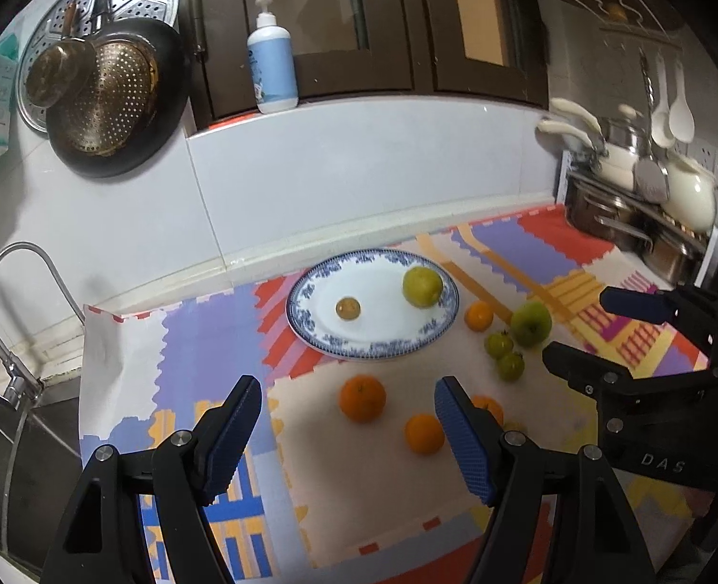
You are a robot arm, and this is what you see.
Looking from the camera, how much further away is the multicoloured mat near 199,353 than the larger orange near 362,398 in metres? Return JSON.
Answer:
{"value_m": 0.098}
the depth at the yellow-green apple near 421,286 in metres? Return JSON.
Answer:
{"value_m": 0.339}
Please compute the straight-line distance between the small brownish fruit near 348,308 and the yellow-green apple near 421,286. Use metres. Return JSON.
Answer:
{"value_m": 0.091}
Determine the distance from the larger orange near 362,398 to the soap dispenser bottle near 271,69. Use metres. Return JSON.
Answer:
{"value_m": 0.405}
